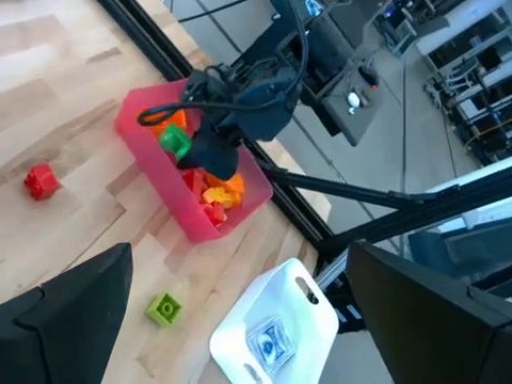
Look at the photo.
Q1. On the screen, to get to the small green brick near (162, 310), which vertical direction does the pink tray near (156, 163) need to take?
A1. down

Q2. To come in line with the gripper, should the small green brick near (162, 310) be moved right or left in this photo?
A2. right

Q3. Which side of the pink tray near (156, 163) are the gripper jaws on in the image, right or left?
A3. right

